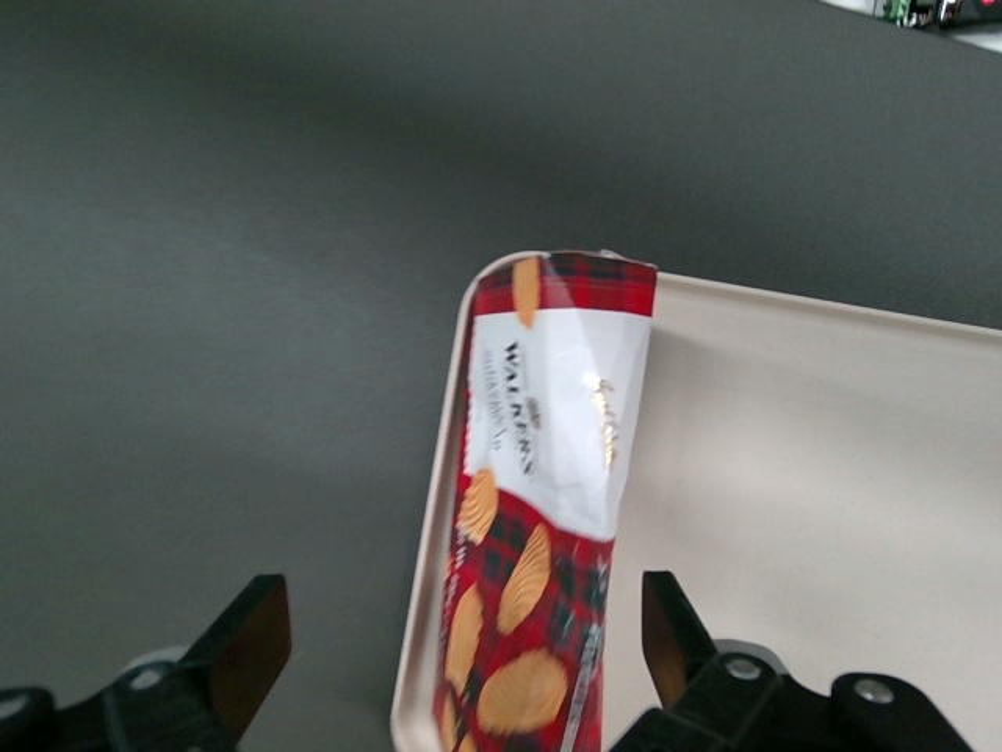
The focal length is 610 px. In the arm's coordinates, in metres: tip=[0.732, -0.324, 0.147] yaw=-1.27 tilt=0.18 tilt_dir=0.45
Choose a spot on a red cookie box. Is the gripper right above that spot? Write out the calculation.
Red cookie box: pixel (540, 519)
Going straight down, the gripper lands at: (482, 509)
Offset right in the image ≈ 0.023 m
Offset up in the image ≈ 0.004 m
Image right, in the arm's axes = (cos(yaw), sin(yaw)) = (cos(-1.27), sin(-1.27)) = (0.296, -0.955)
Image up, in the arm's axes = (-sin(yaw), cos(yaw)) = (0.955, 0.296)
Move = offset right × image right + offset up × image up = 0.023 × (0.296, -0.955) + 0.004 × (0.955, 0.296) = (0.011, -0.021) m
Goal = tip + move = (0.732, -0.324) + (0.011, -0.021) = (0.743, -0.345) m
Length of the move = √(0.011² + (-0.021)²) = 0.024 m
Lined up (within 0.02 m)? 0.024 ≥ 0.02, so no
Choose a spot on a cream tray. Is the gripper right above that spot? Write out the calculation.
Cream tray: pixel (813, 470)
Going straight down, the gripper lands at: (482, 509)
Offset right in the image ≈ 0.160 m
Offset up in the image ≈ 0.010 m
Image right, in the arm's axes = (cos(yaw), sin(yaw)) = (cos(-1.27), sin(-1.27)) = (0.296, -0.955)
Image up, in the arm's axes = (-sin(yaw), cos(yaw)) = (0.955, 0.296)
Move = offset right × image right + offset up × image up = 0.160 × (0.296, -0.955) + 0.010 × (0.955, 0.296) = (0.057, -0.150) m
Goal = tip + move = (0.732, -0.324) + (0.057, -0.150) = (0.789, -0.474) m
Length of the move = √(0.057² + (-0.150)²) = 0.160 m
Lined up (within 0.02 m)? 0.160 ≥ 0.02, so no
